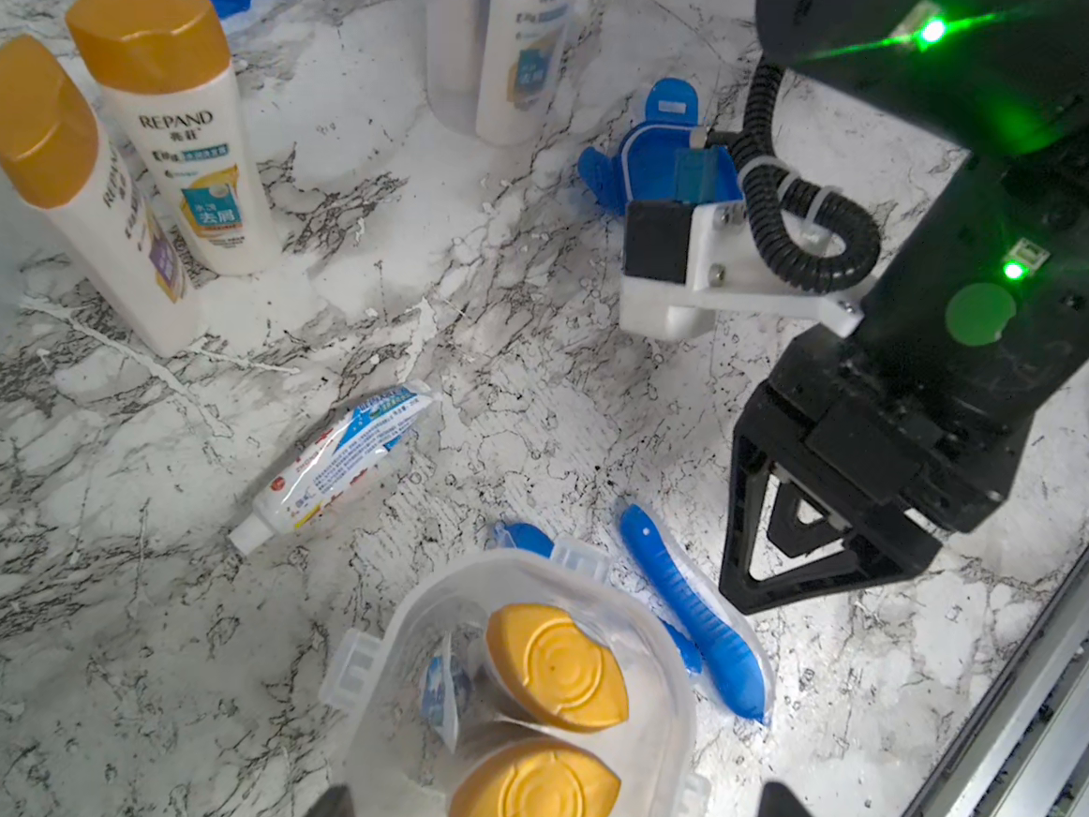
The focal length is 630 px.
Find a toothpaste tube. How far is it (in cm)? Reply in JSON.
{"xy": [358, 440], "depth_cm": 26.8}
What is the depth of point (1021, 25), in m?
0.111
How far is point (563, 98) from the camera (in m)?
0.361
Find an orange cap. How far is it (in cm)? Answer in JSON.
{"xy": [33, 116], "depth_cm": 17.2}
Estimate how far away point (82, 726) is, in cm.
22.8
